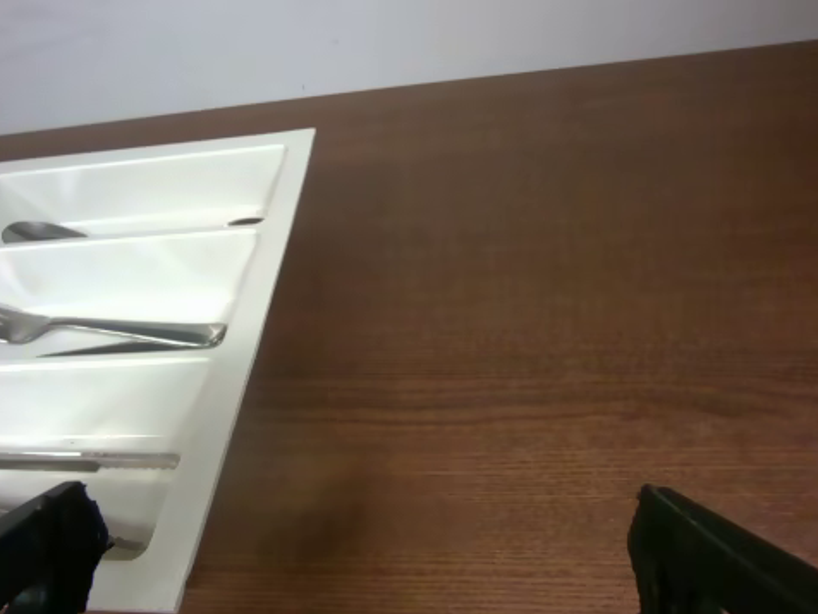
Question: left or right to line up w/ the fork at pixel (9, 325)? Tell me briefly.
Answer: It's left for the fork at pixel (9, 325).

Question: Depth reading at the fork at pixel (9, 325)? Roughly is fine. Tell me briefly.
Answer: It's 39cm away.

